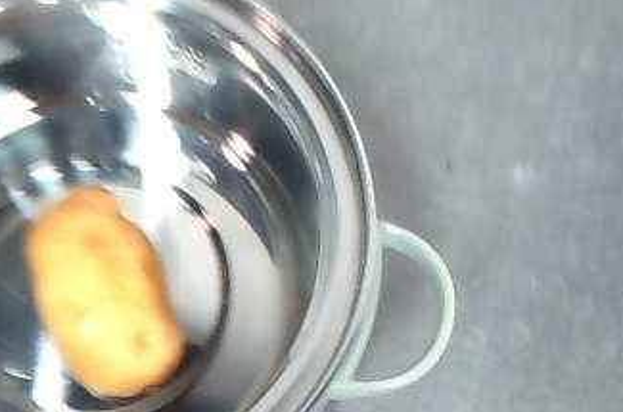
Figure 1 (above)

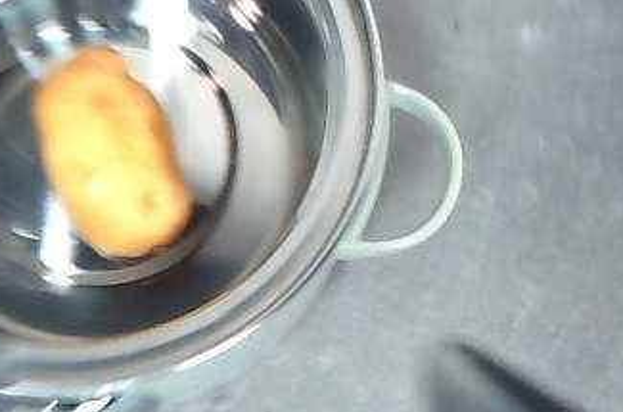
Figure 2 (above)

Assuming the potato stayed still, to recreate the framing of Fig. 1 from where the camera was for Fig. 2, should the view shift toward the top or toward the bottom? Toward the top
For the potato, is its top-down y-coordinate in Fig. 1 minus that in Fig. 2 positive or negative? Positive
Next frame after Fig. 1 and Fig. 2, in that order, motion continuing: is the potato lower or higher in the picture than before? Higher
